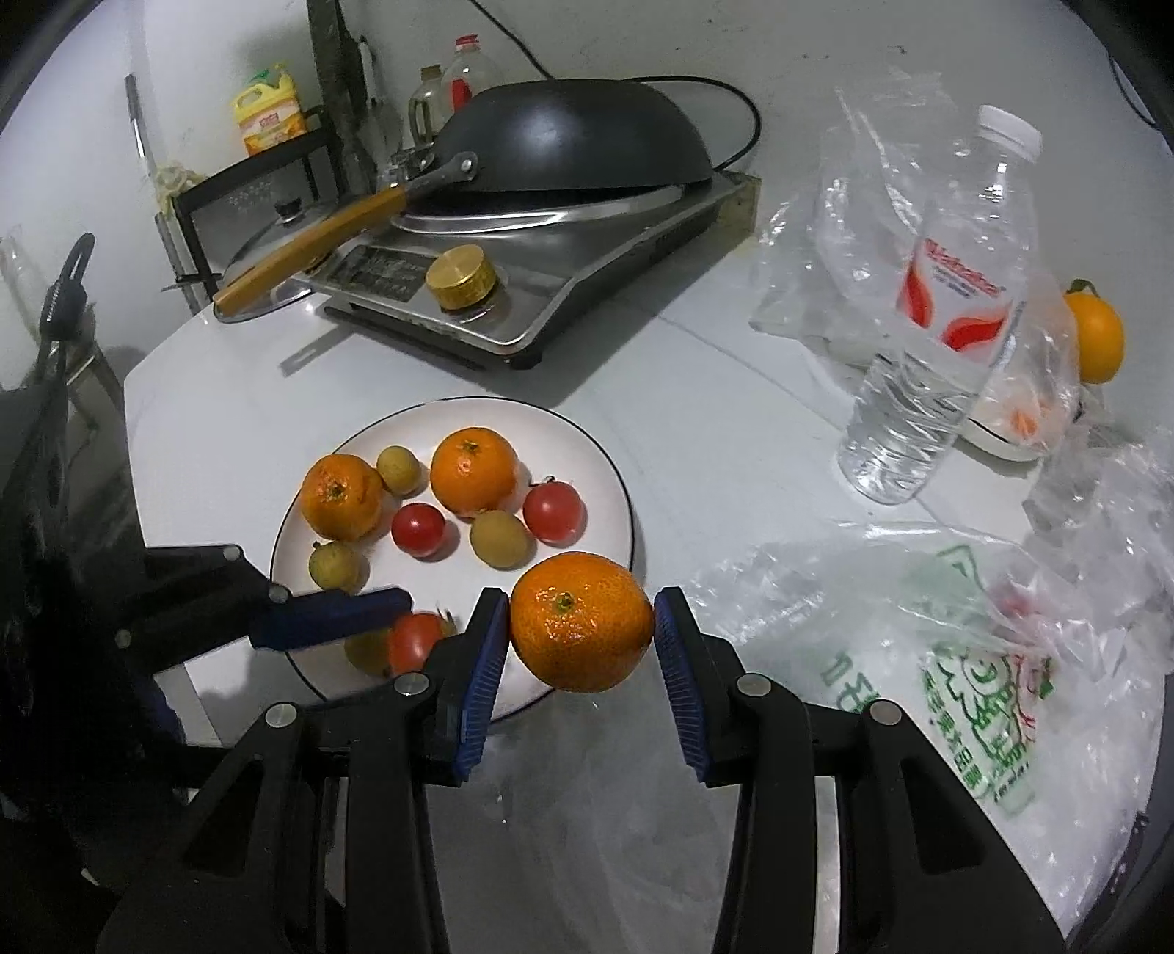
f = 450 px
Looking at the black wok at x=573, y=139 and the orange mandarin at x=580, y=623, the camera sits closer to the orange mandarin.
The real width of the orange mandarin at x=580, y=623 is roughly 0.037 meters.
